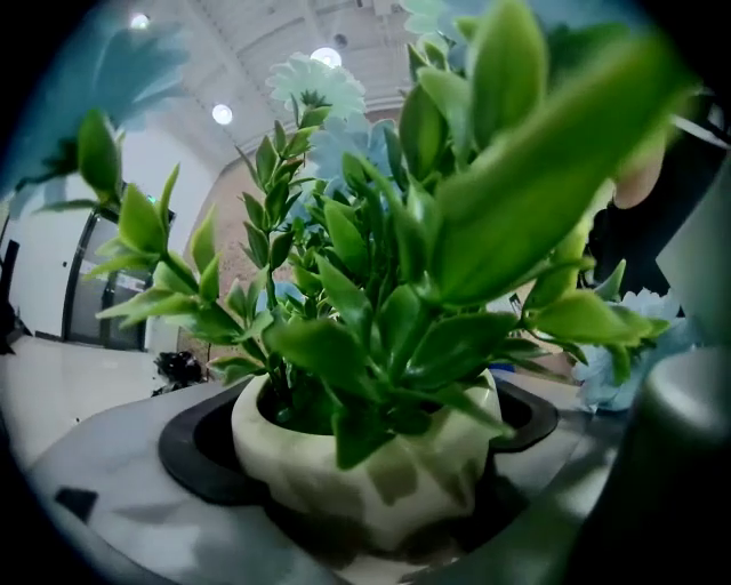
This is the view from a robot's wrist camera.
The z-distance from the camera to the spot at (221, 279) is 246 cm.
